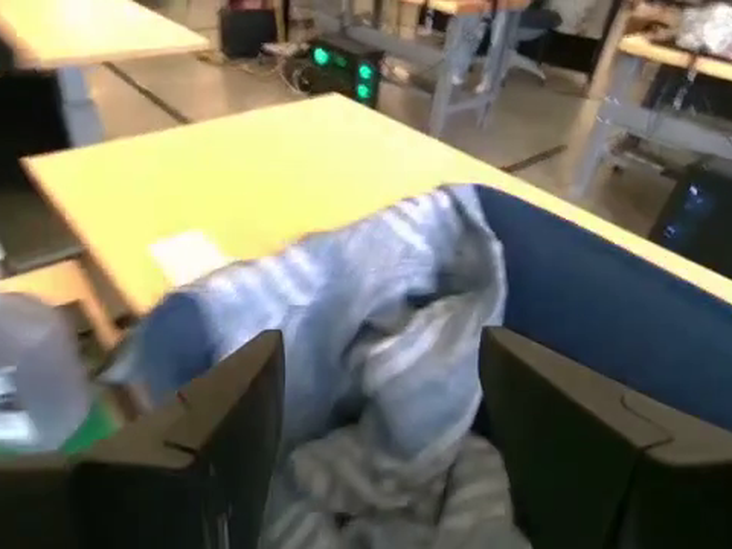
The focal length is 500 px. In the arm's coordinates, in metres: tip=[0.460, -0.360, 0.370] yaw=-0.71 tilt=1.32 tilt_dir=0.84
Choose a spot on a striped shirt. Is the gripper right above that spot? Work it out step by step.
Striped shirt: at (334, 305)
Spot straight below the gripper: below the picture
Gap right in the picture ≈ 0.000 m
Gap up in the picture ≈ 0.169 m
Picture right, in the arm's axes = (cos(yaw), sin(yaw)) = (cos(-0.71), sin(-0.71)) = (0.758, -0.652)
Picture up, in the arm's axes = (-sin(yaw), cos(yaw)) = (0.652, 0.758)
Move = gap right × picture right + gap up × picture up = 0.000 × (0.758, -0.652) + 0.169 × (0.652, 0.758) = (0.110, 0.128) m
Target = tip + move = (0.460, -0.360) + (0.110, 0.128) = (0.570, -0.232) m
Distance to move = √(0.110² + 0.128²) = 0.169 m
Lined up (within 0.02 m)? 0.169 ≥ 0.02, so no
